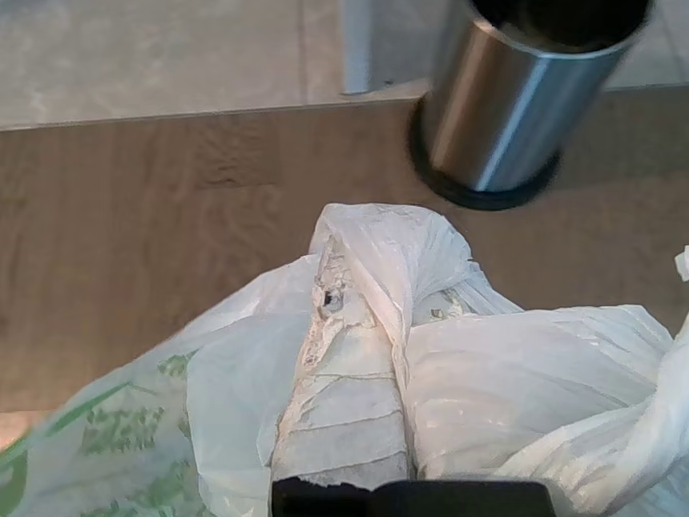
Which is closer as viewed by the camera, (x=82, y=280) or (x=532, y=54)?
(x=532, y=54)

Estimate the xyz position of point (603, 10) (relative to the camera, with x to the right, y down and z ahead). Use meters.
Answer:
(0.286, -0.274, 0.575)

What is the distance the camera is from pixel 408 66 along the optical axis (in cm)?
84.5

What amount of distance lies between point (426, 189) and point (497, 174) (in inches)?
4.50

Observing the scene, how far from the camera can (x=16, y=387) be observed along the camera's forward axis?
67.1cm

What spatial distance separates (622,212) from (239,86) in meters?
0.615

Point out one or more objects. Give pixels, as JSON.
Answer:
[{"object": "white trash bag", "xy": [545, 392]}]

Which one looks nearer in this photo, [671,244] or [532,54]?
[532,54]

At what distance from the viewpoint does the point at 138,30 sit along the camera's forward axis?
0.878 m

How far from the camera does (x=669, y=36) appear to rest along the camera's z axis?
86.2 centimetres

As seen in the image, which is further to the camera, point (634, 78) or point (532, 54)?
point (634, 78)

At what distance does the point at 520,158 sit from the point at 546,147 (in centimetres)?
3.3

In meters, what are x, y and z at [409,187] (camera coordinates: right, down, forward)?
(0.095, -0.103, 0.767)

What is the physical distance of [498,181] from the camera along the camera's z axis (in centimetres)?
70.5

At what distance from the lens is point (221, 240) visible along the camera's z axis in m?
0.741

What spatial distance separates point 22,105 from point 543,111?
0.784 m

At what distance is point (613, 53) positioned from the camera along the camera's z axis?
47.7 centimetres

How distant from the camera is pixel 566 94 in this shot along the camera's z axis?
532mm
